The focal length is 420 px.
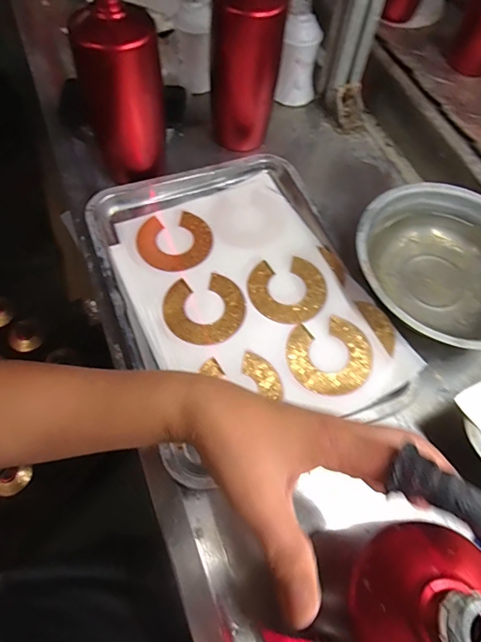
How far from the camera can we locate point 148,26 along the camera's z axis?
1.265ft

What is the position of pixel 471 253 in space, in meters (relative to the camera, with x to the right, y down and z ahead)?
(0.263, -0.077, 0.478)

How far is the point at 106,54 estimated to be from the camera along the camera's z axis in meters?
0.393

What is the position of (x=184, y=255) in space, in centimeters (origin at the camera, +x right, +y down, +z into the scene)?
(-6.2, -7.3, 46.9)

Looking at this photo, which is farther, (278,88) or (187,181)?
(278,88)

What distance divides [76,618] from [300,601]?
0.291 meters

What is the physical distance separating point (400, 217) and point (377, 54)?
29.7 cm

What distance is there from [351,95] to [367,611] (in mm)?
605

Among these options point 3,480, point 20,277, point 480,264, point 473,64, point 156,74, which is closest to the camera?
point 156,74

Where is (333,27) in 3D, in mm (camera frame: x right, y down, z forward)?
(117, -369, 530)

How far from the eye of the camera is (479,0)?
0.583 meters

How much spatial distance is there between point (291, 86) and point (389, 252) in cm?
28.8

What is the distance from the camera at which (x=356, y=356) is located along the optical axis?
1.387 feet

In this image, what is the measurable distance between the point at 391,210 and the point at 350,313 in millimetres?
135

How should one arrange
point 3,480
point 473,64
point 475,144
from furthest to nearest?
point 3,480 → point 473,64 → point 475,144

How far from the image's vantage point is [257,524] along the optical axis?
20.5 cm

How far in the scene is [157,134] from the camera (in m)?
0.472

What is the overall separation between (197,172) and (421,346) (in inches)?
12.94

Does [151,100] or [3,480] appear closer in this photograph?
[151,100]

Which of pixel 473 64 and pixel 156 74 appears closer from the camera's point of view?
pixel 156 74

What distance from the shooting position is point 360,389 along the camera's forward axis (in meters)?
0.405

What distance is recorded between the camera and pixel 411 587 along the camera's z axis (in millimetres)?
189

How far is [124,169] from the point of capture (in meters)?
0.502
